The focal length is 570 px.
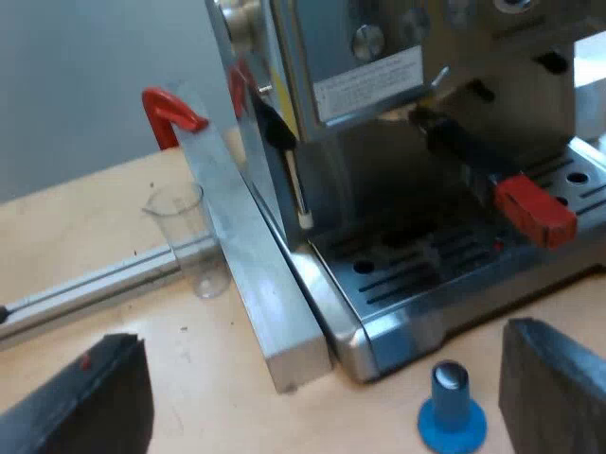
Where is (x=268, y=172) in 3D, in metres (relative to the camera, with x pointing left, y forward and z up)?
(0.037, 0.502, 0.060)

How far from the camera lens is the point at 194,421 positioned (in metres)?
0.477

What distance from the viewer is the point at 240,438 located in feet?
1.506

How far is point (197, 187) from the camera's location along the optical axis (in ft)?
1.748

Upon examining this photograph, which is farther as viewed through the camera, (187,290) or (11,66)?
(11,66)

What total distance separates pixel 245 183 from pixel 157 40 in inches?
16.55

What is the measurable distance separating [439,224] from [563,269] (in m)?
0.109

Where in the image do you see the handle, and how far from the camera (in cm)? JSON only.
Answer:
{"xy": [492, 180], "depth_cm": 33.8}

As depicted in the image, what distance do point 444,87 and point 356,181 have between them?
166mm

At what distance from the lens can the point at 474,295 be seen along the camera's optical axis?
466 mm

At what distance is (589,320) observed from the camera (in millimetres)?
487

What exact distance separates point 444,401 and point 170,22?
2.508 ft

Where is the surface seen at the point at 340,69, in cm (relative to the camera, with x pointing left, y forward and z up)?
(-1.7, 33.0, 9.9)

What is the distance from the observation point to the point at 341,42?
320mm

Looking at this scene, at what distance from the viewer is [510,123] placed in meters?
0.548

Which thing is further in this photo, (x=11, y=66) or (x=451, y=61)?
(x=11, y=66)

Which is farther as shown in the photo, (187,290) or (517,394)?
(187,290)

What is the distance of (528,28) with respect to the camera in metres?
0.362
